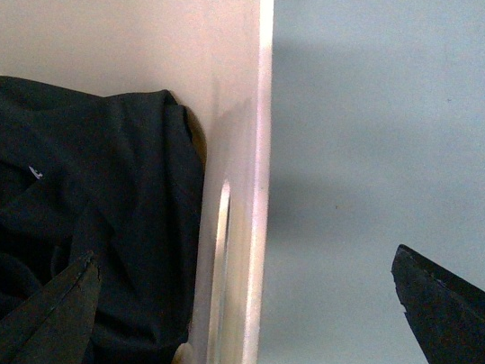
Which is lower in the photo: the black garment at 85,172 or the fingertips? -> the fingertips
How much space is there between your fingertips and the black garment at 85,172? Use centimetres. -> 14.1 cm
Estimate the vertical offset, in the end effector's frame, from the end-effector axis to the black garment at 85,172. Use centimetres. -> 3.5 cm down
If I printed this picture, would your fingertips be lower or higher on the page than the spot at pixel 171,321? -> higher
